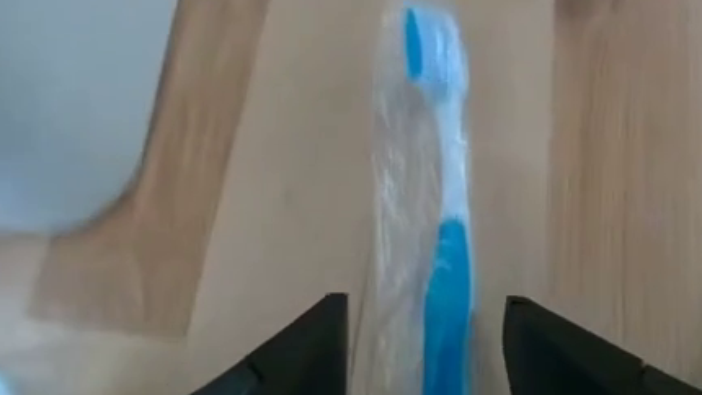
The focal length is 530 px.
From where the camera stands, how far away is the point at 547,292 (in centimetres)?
12.4

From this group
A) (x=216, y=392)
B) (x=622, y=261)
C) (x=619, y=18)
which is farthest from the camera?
(x=619, y=18)

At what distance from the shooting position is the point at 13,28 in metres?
0.110

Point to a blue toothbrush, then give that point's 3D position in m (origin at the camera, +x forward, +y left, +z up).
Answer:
(443, 338), at (0.124, -0.022, -0.034)

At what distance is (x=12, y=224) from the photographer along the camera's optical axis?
0.477ft

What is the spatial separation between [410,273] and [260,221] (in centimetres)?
4.3

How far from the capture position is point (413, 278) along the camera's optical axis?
0.429ft

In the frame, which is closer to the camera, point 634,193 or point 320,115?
point 634,193

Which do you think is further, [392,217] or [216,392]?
[392,217]

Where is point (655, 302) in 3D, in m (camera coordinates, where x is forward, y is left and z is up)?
(0.119, -0.072, -0.025)

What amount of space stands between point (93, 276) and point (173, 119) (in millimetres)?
50

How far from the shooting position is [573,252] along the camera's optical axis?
12.7 centimetres

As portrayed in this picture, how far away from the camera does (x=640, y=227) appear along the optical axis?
12.7 cm

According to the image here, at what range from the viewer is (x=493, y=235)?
0.432ft

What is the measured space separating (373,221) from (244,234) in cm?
3.5

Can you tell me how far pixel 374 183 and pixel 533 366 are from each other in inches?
2.72

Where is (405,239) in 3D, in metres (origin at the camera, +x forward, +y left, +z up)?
(0.135, -0.014, -0.011)

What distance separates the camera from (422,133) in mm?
146
